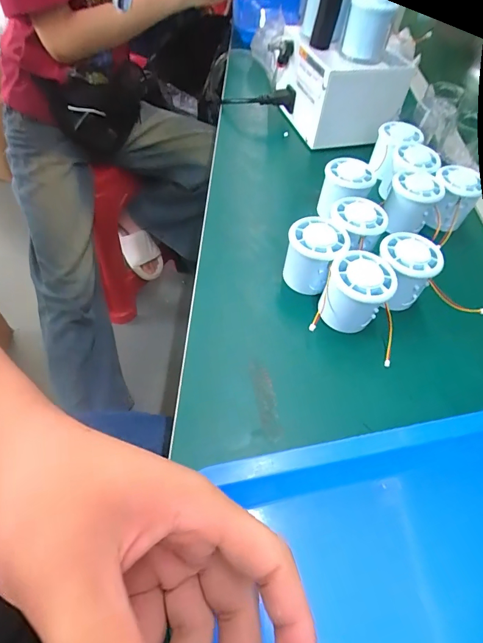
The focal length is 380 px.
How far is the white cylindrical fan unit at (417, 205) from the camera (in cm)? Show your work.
Edges: (415, 171), (415, 233)
Physical size ≈ 7.4 cm
Apparent size = 233 − 171 = 62 px
Depth = focal length × physical size / apparent size = 380 × 7.4 / 62 = 45.4 cm
